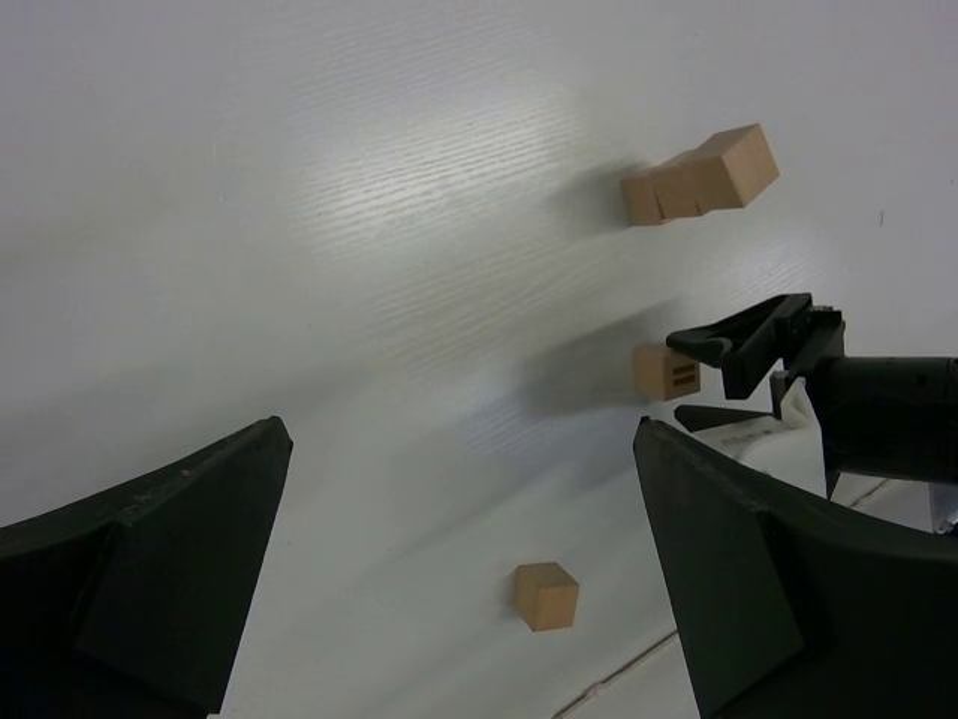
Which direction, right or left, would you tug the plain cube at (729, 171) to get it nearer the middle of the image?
left
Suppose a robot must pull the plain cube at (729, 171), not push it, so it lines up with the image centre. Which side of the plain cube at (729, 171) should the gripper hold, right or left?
left
